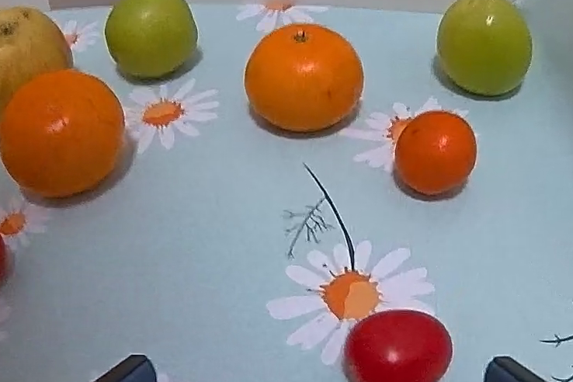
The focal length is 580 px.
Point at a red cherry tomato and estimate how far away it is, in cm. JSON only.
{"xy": [396, 353], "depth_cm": 17.3}
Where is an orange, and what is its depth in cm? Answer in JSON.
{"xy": [301, 77], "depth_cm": 26.0}
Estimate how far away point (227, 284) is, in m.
0.222
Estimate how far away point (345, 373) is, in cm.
19.5
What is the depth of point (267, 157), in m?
0.273
